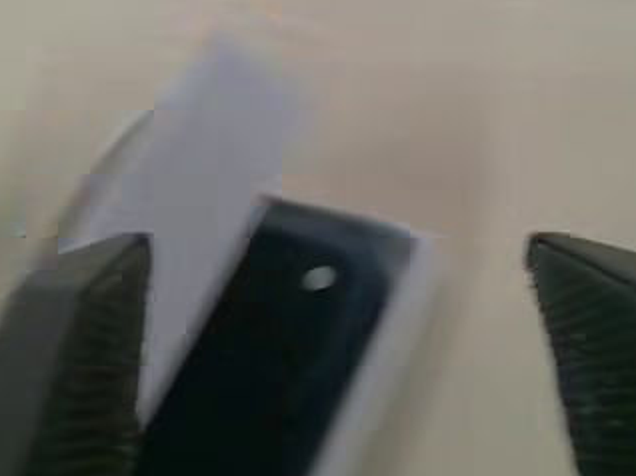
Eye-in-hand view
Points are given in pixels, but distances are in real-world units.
* **range pixel (559, 247) to pixel (329, 465):** 9 centimeters
* **nearest to cam (pixel (559, 247)|pixel (367, 375)):** Pixel (559, 247)
* **camera distance pixel (47, 151) minus pixel (329, 465):** 10 centimeters
* **farther target (pixel (619, 365), pixel (361, 237)):** Pixel (361, 237)
* **real distance pixel (361, 237) to pixel (367, 375):** 4 centimeters
